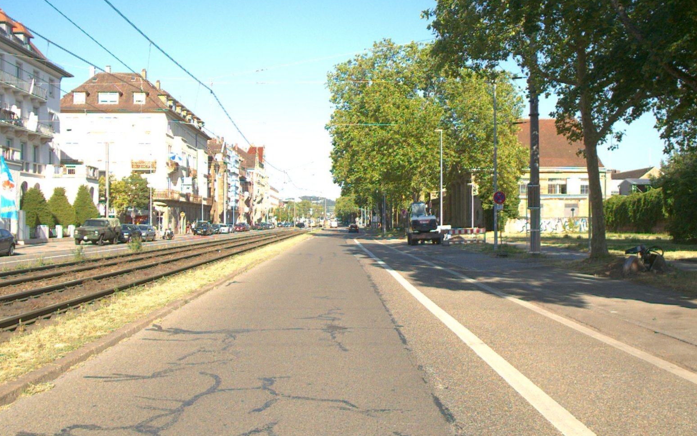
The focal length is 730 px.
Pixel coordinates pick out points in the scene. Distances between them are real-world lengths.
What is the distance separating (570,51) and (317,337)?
19.8 meters

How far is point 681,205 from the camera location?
143 ft

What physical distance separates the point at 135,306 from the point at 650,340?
813cm

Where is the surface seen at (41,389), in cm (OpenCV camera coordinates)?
(-271, 144, 640)

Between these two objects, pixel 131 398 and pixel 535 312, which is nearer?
pixel 131 398

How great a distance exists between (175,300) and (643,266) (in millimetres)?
12528

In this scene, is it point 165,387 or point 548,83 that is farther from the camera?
point 548,83

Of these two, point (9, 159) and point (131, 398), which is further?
point (9, 159)

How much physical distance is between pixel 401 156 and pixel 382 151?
1.71m

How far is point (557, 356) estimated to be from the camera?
875cm

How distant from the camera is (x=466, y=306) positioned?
45.6 ft

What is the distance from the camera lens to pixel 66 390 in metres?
6.51

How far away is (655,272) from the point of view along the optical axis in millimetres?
19020

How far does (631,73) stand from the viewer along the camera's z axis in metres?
17.8

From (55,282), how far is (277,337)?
38.6ft

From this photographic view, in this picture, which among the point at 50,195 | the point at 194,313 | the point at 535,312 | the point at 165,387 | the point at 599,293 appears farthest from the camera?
the point at 50,195

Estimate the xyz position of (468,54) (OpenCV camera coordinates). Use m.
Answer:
(3.96, -5.17, 24.00)

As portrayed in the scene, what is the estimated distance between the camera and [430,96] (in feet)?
205

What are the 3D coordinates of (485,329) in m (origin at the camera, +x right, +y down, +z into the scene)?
(2.01, 1.57, 10.72)

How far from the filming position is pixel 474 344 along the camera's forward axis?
929 centimetres

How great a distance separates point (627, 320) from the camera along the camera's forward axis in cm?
1191

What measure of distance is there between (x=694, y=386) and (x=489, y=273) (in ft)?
49.1

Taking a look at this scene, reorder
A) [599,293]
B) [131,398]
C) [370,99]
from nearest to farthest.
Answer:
[131,398] < [599,293] < [370,99]
